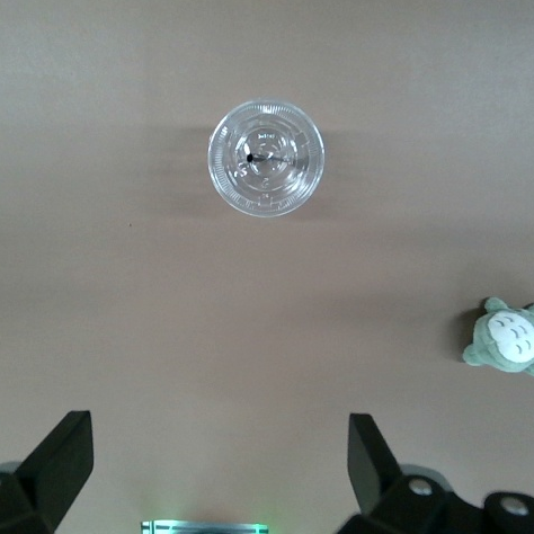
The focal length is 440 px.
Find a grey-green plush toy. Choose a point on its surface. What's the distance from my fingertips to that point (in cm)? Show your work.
Where the fingertips would meet: at (225, 424), depth ~ 16.4 cm
Grey-green plush toy: at (513, 337), depth ~ 50.9 cm
Forward = object depth - fingertip depth = 50.9 - 16.4 = 34.5 cm
Right of the fingertips ~ 31.6 cm
Down from the fingertips ~ 2.5 cm
Total distance = sqrt(forward**2 + right**2 + down**2) = sqrt(34.5**2 + 31.6**2 + 2.5**2) = 46.9 cm
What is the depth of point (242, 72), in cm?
47.8
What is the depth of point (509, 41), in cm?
47.0
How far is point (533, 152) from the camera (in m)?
0.51
